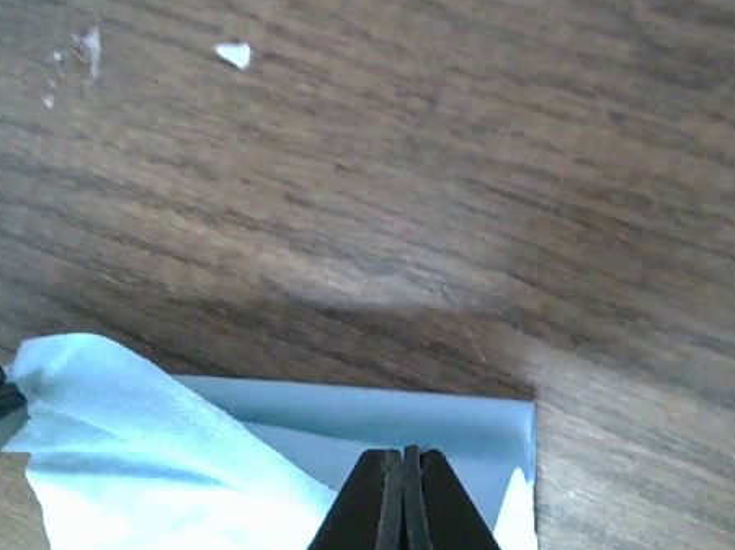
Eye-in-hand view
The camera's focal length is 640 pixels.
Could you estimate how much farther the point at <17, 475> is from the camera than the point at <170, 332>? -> 2.6 centimeters
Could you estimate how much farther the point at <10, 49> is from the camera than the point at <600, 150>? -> 3.7 centimeters
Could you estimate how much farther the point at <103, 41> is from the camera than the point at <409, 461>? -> 5.6 centimeters
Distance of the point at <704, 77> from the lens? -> 10.9 centimeters
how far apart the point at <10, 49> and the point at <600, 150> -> 13.8 centimeters
